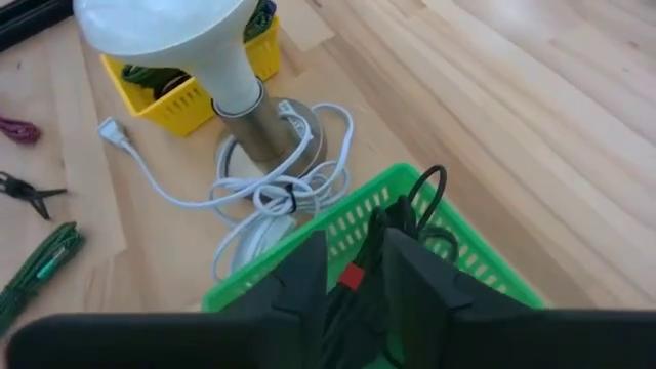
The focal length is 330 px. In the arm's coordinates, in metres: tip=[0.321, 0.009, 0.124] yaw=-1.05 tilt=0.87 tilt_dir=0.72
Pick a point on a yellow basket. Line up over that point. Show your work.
Yellow basket: at (180, 111)
Where the gripper would land: (380, 291)
Gap right in the picture ≈ -0.167 m
Gap up in the picture ≈ 0.164 m
Picture right, in the arm's axes = (cos(yaw), sin(yaw)) = (cos(-1.05), sin(-1.05)) = (0.498, -0.867)
Picture up, in the arm's axes = (-sin(yaw), cos(yaw)) = (0.867, 0.498)
Move = gap right × picture right + gap up × picture up = -0.167 × (0.498, -0.867) + 0.164 × (0.867, 0.498) = (0.059, 0.226) m
New position = tip + move = (0.321, 0.009) + (0.059, 0.226) = (0.380, 0.235) m
Distance to move = √(0.059² + 0.226²) = 0.234 m
Lined up before moving (within 0.02 m)? 0.234 ≥ 0.02, so no
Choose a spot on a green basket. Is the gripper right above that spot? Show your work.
Green basket: at (342, 220)
Where the gripper would land: (380, 291)
Gap right in the picture ≈ -0.022 m
Gap up in the picture ≈ 0.047 m
Picture right, in the arm's axes = (cos(yaw), sin(yaw)) = (cos(-1.05), sin(-1.05)) = (0.498, -0.867)
Picture up, in the arm's axes = (-sin(yaw), cos(yaw)) = (0.867, 0.498)
Move = gap right × picture right + gap up × picture up = -0.022 × (0.498, -0.867) + 0.047 × (0.867, 0.498) = (0.030, 0.042) m
New position = tip + move = (0.321, 0.009) + (0.030, 0.042) = (0.351, 0.051) m
Distance to move = √(0.030² + 0.042²) = 0.052 m
Lined up (within 0.02 m)? 0.052 ≥ 0.02, so no
